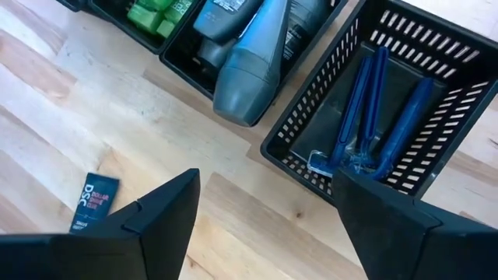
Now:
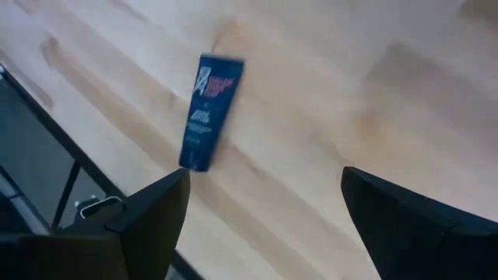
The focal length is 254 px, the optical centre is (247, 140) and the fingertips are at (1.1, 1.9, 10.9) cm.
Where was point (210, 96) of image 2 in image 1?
[91, 207]
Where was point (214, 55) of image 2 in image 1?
[98, 173]
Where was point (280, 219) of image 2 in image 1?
out of view
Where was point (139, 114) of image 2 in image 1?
[32, 222]
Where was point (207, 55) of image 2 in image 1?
[93, 172]
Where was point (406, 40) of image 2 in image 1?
[220, 171]
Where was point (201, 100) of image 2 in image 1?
[84, 210]
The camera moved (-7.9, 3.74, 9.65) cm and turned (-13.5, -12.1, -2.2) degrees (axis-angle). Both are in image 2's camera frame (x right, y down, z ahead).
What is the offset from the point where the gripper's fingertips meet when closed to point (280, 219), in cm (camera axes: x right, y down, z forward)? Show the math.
Match in image 1: out of view, so can't triangulate
Depth ~ 22.0 cm
Right of the camera = (x - centre x) * depth / focal length = (280 - 247) * 22.0 / 254 = 2.9 cm
Down from the camera = (y - centre y) * depth / focal length = (219 - 140) * 22.0 / 254 = 6.8 cm
Offset = (right, down, depth) - fingertips = (2.9, 6.8, 22.0) - (1.1, 1.9, 10.9) = (1.8, 4.9, 11.1) cm
Between the fingers? no
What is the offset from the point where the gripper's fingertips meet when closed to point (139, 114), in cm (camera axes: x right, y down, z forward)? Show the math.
Match in image 1: (32, 222)
Lens distortion: small
With the camera's turn undone = (32, 222) rotated by (13.5, 12.1, 2.2) degrees = (116, 147)
Disparity in y = 147 - 114 = 33 px
Pixels from centre = 147 - 140 = 7 px
Depth = (focal length * move down - pixels from centre * move ahead) / disparity = (254 * 3.74 - 7 * 9.65) / 33 = (949.96 - 67.55) / 33 = 882.41 / 33 = 26.7 cm
Right of the camera = (x - centre x) * depth / focal length = (139 - 247) * 26.7 / 254 = -11.4 cm
Down from the camera = (y - centre y) * depth / focal length = (114 - 140) * 26.7 / 254 = -2.7 cm
Offset = (right, down, depth) - fingertips = (-11.4, -2.7, 26.7) - (1.1, 1.9, 10.9) = (-12.5, -4.6, 15.8) cm
Between the fingers? no
